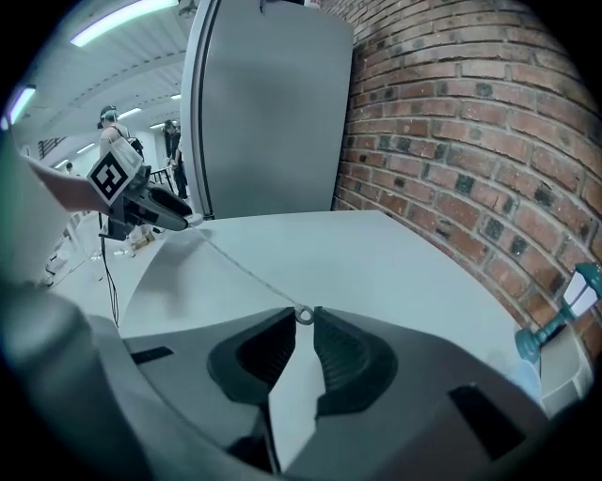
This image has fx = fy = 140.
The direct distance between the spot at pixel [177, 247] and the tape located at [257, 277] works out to 18.3 cm.
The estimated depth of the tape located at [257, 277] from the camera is 18.8 cm.
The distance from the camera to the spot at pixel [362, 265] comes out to 22.3 cm.
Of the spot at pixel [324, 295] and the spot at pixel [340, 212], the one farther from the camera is the spot at pixel [340, 212].
